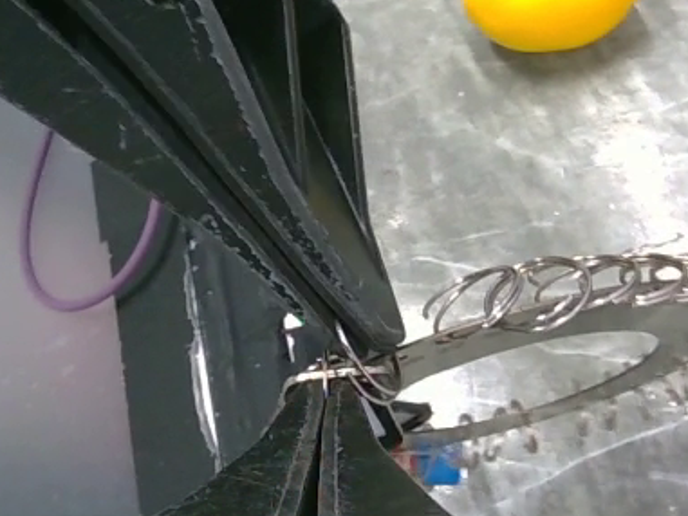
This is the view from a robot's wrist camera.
(1) What's the depth of the point at column 470, row 121 in this frame?
Solution: 39.2 centimetres
(2) What's the depth of the point at column 434, row 192 in this frame?
Solution: 38.5 centimetres
(3) What's the depth of the point at column 139, row 311 in this frame?
Solution: 43.1 centimetres
(4) What's the depth of the point at column 452, row 129 in this frame?
Solution: 39.5 centimetres
(5) What's the depth of the point at column 213, row 305 in this frame?
Solution: 41.2 centimetres
(6) What's the depth of the point at column 632, row 170 in this frame?
Solution: 34.6 centimetres
(7) Any idea how far the point at column 315, row 69 is from the point at column 632, row 170?
Solution: 23.5 centimetres
(8) Estimate the distance between the camera and the point at column 315, row 69.
Solution: 16.2 centimetres
